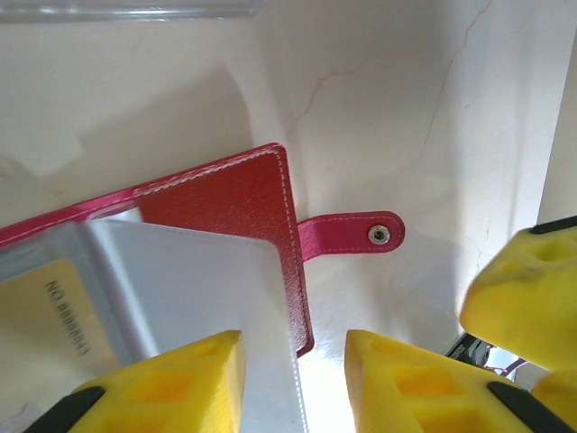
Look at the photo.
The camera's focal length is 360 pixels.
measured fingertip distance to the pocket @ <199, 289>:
5 cm
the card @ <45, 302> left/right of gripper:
left
